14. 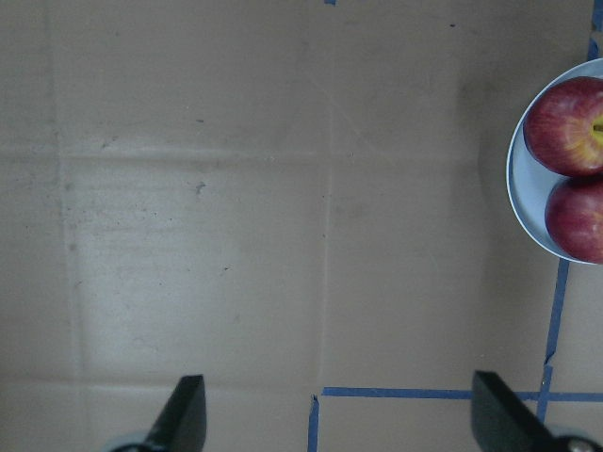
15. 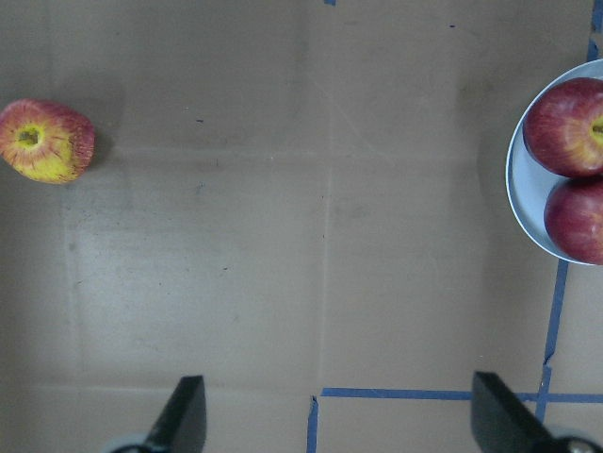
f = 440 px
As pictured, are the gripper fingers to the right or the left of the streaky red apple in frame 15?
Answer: left
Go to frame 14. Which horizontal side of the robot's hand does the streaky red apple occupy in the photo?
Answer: right
